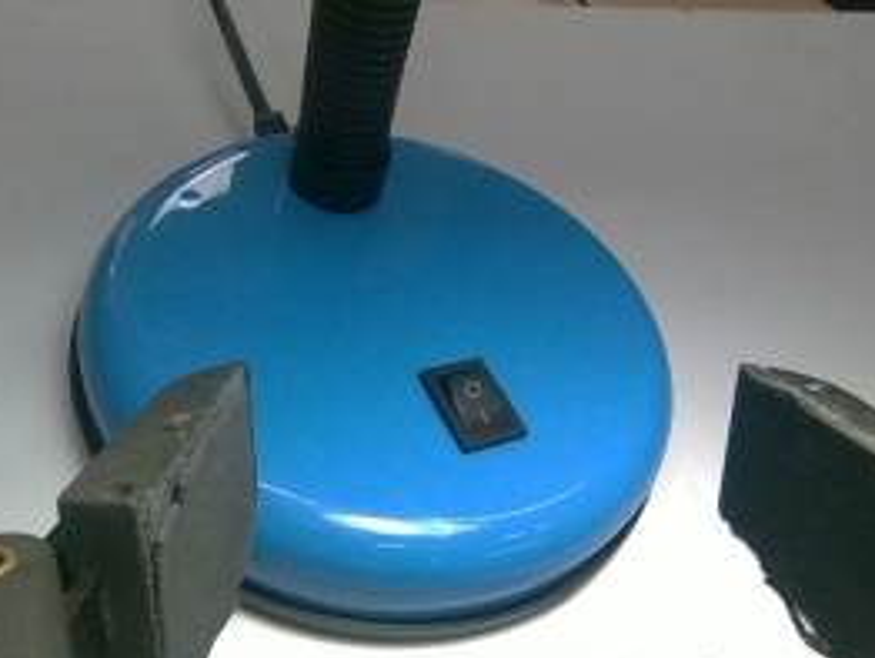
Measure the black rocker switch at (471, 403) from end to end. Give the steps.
Actual size: about 1.9 cm
Endpoints: (448, 364), (495, 441)
Size in pixels = sqrt((495 - 448)^2 + (441 - 364)^2) = 90 px
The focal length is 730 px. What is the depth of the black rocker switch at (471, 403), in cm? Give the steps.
Distance from the camera = focal length * actual size / size in pixels = 730 * 1.9 / 90 = 15.4 cm
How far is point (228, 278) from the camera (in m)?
0.158
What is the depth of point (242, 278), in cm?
15.9
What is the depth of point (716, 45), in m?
0.357
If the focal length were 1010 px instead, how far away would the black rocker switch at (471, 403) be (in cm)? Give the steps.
Distance from the camera = focal length * actual size / size in pixels = 1010 * 1.9 / 90 = 21.3 cm
